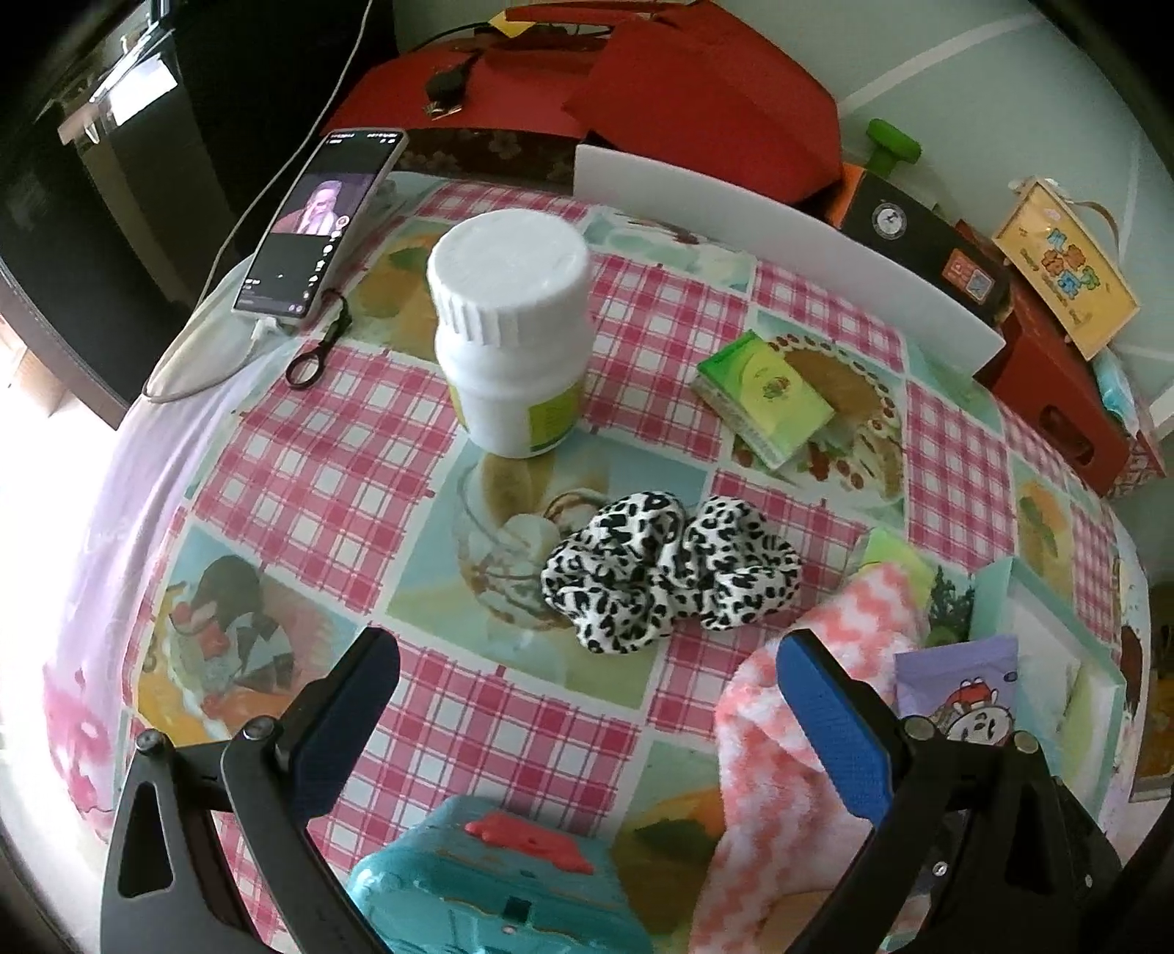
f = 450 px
Suppose another picture is butted against this photo's right edge. Is the phone nearer that shared border than the opposite edge?
no
Consider two statements: the phone is to the right of the leopard-print scrunchie, and the phone is to the left of the leopard-print scrunchie. Which statement fails, the second claim or the first claim?
the first claim
Pushing a blind up over this picture from the bottom, which disappears first: the phone or the leopard-print scrunchie?
the leopard-print scrunchie
Someone directly behind the camera, looking where it looks, wants to face the pink-and-white fluffy towel at (789,839). Should they turn left or right?
right
If y coordinates were measured upward from the bottom edge of the photo, which of the white bottle at (511,273) or the leopard-print scrunchie would have the larger y?
the white bottle
